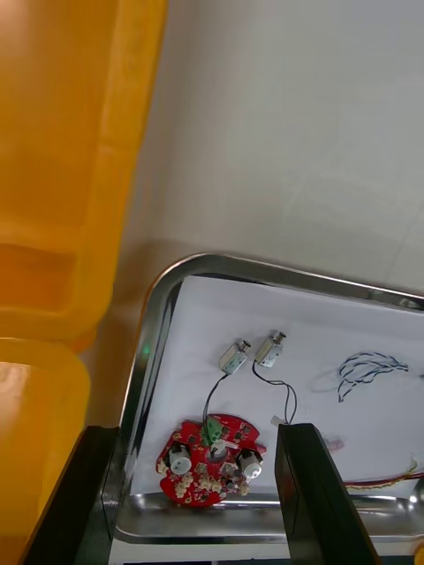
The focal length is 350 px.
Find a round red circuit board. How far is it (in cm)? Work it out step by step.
Location: (207, 479)
Edges: (159, 472), (264, 447)
Size in the image = sqrt((264 - 159)^2 + (472 - 447)^2) = 108 px
Physical size: about 9.2 cm
Depth = focal length * physical size / size in the image = 350 * 9.2 / 108 = 29.8 cm
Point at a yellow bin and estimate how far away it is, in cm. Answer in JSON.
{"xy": [74, 99], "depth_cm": 18.4}
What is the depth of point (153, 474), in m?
0.293
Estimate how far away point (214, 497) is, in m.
0.299
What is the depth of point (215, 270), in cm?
20.3
